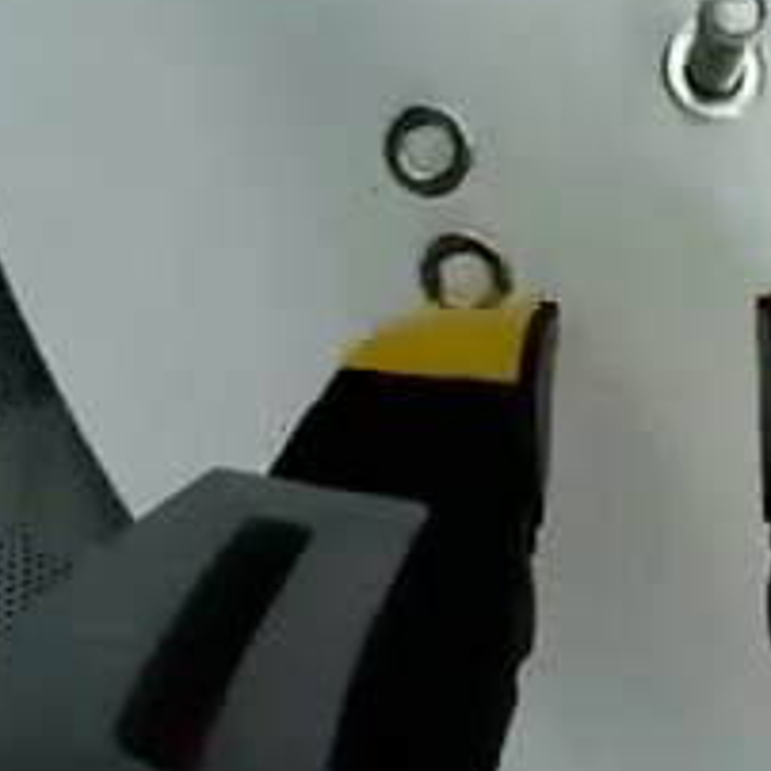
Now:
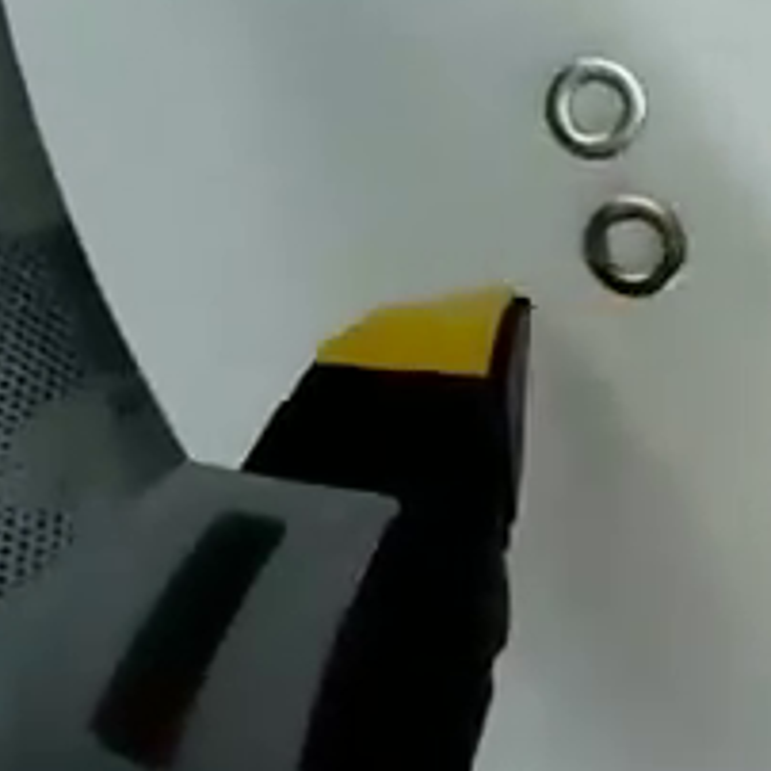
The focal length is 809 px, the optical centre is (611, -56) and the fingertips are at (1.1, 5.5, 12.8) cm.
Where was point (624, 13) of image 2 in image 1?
[457, 60]
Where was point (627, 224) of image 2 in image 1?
[459, 256]
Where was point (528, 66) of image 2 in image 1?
[372, 110]
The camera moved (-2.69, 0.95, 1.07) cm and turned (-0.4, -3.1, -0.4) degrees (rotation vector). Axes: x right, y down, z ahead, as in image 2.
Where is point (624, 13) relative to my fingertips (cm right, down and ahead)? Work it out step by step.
In image 1: (457, 60)
Lens distortion: small
Without the rotation = (457, 60) rotated by (0.4, 3.1, 0.4) degrees = (501, 52)
Shift in x = 501 − 624 = -123 px
Pixels from centre = 501 − 611 = -110 px
Depth = (focal length × move right − pixels from centre × move ahead) ÷ shift = (809 × (-2.69) − (-110) × 1.07) ÷ (-123) = (-2176.21 − (-117.7)) ÷ (-123) = -2058.51 ÷ (-123) = 16.7 cm
Right of the camera = (x − centre x) × depth ÷ focal length = (624 − 611) × 16.7 ÷ 809 = 0.3 cm
Down from the camera = (y − centre y) × depth ÷ focal length = (13 − (-56)) × 16.7 ÷ 809 = 1.4 cm
From the fingertips = (right, down, depth) − fingertips = (0.3, 1.4, 16.7) − (1.1, 5.5, 12.8) = (-0.8, -4.1, 3.9) cm
Between the fingers? no
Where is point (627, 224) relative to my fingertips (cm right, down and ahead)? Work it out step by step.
In image 1: (459, 256)
Lens distortion: too large to triangulate
Depth ≈ 15.0 cm
Right of the camera ≈ 0.3 cm
Down from the camera ≈ 5.4 cm
From the fingertips = (right, down, depth) − fingertips = (0.3, 5.4, 15.0) − (1.1, 5.5, 12.8) = (-0.8, -0.1, 2.2) cm
Between the fingers? no
